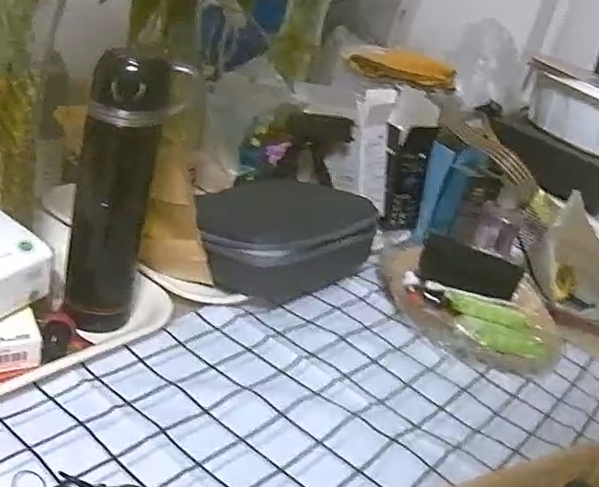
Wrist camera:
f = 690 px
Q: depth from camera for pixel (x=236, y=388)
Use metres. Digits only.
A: 0.554
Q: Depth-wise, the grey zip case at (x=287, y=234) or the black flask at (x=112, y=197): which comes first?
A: black flask
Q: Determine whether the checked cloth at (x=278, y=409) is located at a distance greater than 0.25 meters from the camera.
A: Yes
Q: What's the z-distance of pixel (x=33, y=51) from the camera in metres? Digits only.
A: 0.560
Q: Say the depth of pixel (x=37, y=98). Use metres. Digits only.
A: 0.581
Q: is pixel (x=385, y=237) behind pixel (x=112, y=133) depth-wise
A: Yes
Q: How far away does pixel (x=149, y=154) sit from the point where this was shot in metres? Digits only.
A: 0.538
